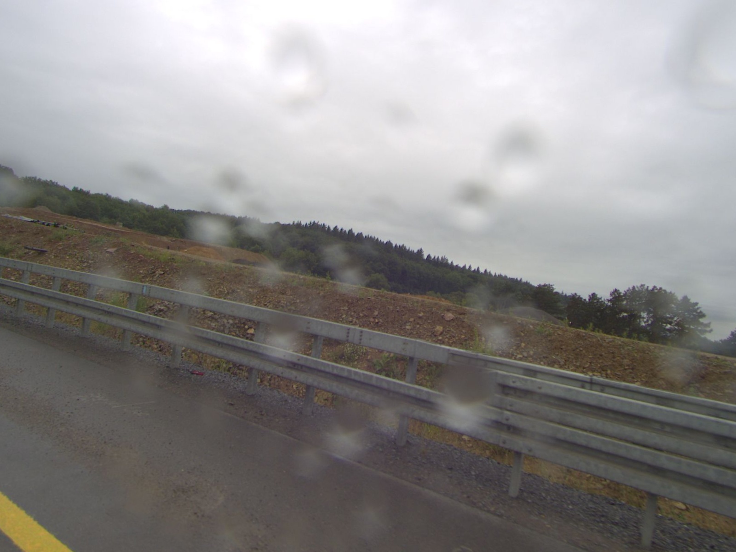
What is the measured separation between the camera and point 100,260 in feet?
68.2

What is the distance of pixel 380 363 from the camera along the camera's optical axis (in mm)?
11540

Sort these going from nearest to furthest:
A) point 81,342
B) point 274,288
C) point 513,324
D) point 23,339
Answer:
point 23,339 < point 81,342 < point 513,324 < point 274,288

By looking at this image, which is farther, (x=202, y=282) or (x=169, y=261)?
(x=169, y=261)

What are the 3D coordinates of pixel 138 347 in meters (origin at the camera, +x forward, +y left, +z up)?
(10.52, 5.30, -1.59)

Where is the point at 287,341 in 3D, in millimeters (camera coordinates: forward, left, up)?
(12786, 2272, -1773)

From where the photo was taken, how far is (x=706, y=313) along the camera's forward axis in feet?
255

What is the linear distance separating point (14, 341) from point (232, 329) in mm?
5137

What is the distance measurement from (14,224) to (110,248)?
1226 centimetres

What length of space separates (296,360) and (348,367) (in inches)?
60.2

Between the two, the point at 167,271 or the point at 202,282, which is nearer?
the point at 202,282

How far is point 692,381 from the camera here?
374 inches

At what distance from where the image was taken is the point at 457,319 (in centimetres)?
1273

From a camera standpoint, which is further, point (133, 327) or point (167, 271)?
point (167, 271)

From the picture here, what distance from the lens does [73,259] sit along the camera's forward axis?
21.6 m

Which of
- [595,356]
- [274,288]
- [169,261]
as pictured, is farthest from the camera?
[169,261]

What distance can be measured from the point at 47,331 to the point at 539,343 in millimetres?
10693

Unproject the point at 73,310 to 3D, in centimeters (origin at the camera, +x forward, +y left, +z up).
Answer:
(787, 507, -58)

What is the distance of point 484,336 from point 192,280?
1141 centimetres

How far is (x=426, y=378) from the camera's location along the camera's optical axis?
10763mm

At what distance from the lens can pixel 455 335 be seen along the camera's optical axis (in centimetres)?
1202

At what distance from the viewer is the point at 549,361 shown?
1069 cm

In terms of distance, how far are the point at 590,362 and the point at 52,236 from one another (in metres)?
27.7
